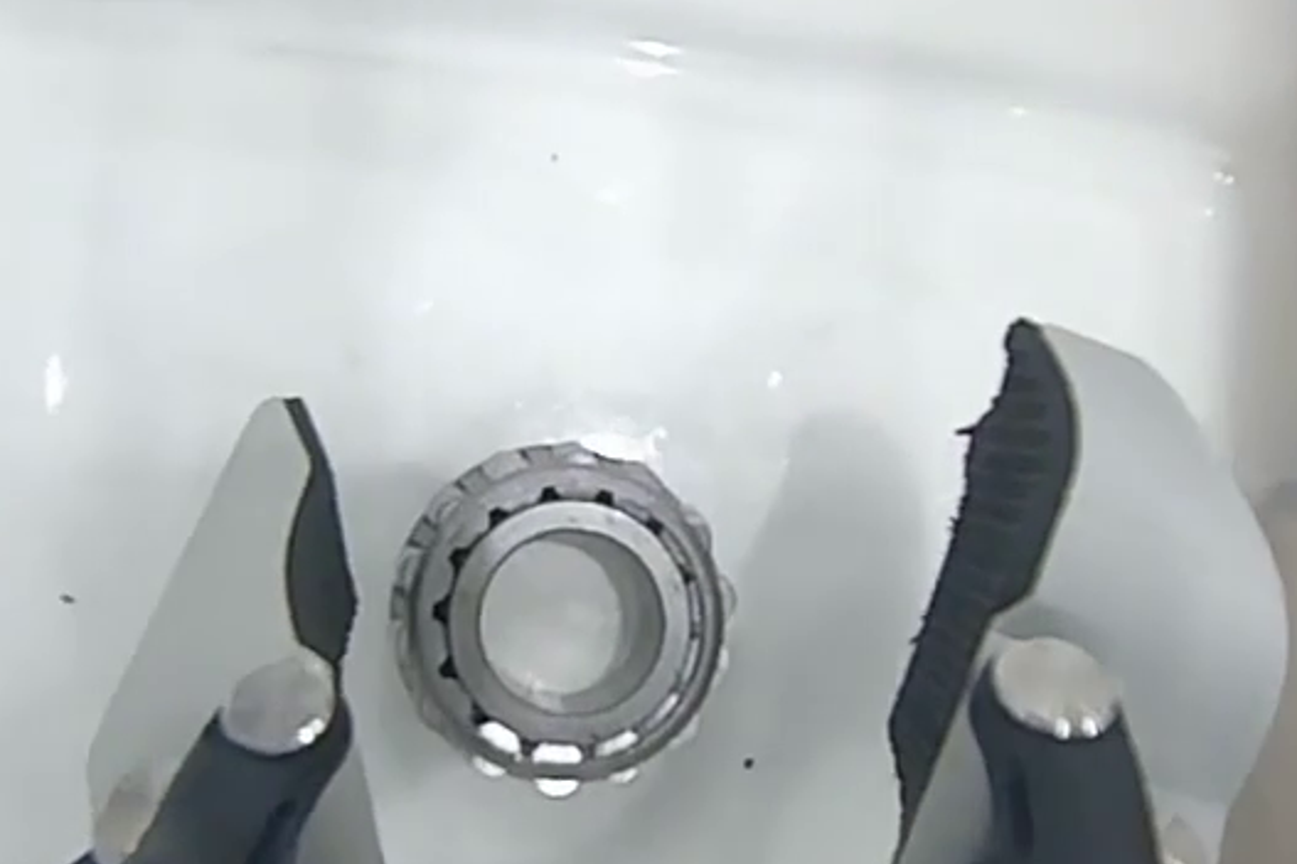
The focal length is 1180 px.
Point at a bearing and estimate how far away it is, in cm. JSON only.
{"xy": [562, 621], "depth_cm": 12.8}
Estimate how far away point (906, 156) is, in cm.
14.6
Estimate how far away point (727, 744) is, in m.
0.137
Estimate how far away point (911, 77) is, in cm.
14.7
